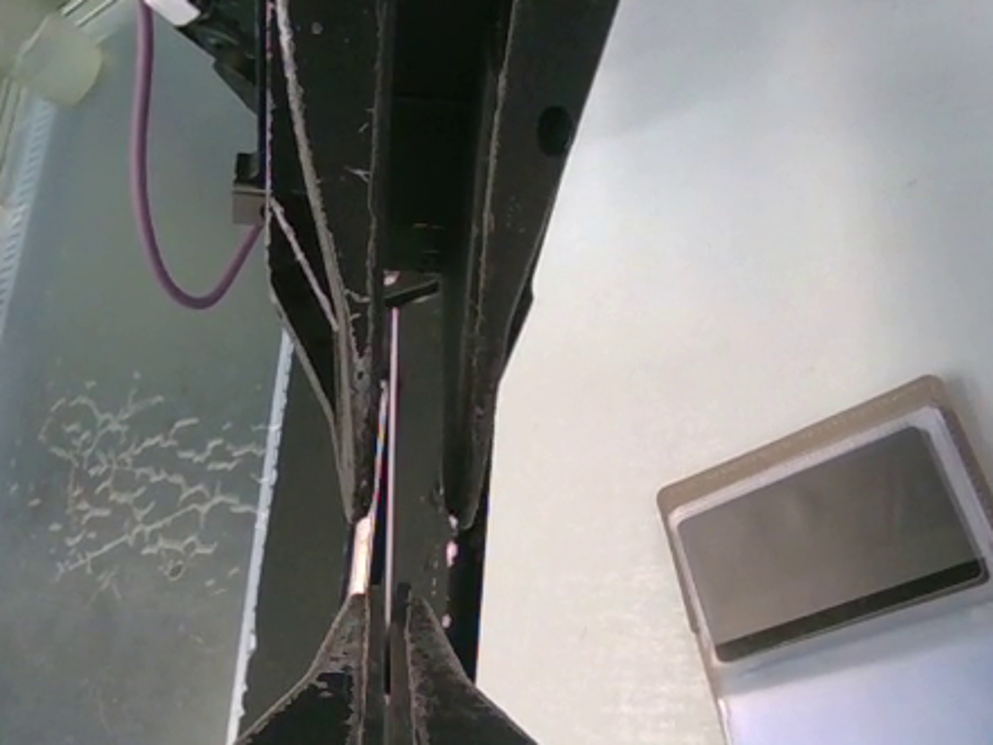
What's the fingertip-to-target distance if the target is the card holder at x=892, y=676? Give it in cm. approximately 21.3 cm
